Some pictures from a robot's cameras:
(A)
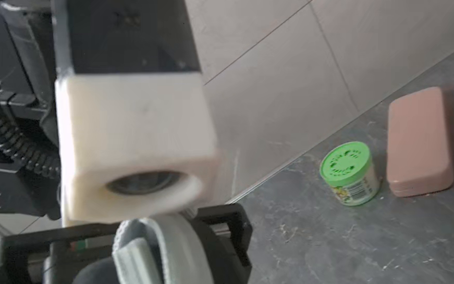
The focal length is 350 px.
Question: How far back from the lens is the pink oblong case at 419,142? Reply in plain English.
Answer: Looks like 44.5 centimeters.

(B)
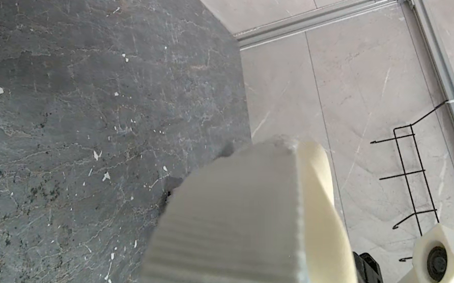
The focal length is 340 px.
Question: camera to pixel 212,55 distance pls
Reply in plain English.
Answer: The depth is 72.0 centimeters.

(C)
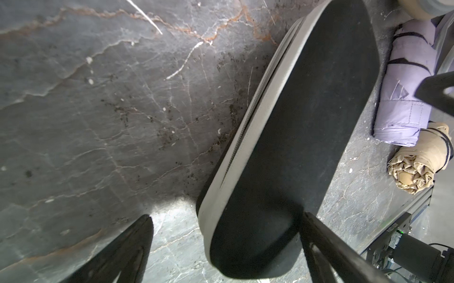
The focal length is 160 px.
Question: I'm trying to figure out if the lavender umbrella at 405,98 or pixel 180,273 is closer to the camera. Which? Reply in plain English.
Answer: It looks like pixel 180,273 is nearer.

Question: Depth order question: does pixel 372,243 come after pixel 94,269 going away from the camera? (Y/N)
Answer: Y.

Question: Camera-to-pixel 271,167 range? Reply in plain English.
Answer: I'd estimate 8.0 centimeters.

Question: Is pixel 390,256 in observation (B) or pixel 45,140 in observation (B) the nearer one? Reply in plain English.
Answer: Pixel 45,140 in observation (B) sits closer.

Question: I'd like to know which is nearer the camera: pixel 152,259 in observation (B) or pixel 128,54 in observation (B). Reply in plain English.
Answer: Pixel 152,259 in observation (B) is the nearer one.

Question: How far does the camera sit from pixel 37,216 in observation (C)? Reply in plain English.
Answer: Around 8.0 centimeters.

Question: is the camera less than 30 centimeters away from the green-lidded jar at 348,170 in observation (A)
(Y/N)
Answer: N.

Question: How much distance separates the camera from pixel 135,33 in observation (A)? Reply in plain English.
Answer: It's roughly 8.3 centimeters from the lens.

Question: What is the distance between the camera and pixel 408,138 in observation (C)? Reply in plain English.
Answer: Maybe 21.4 centimeters.

